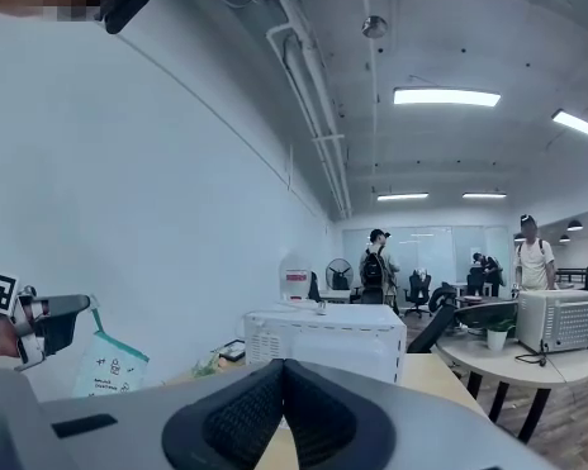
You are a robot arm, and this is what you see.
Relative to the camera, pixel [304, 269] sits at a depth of 183 cm.
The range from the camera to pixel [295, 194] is 258 cm.
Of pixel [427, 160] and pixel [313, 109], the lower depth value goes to pixel [313, 109].
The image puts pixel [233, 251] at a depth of 122 cm.
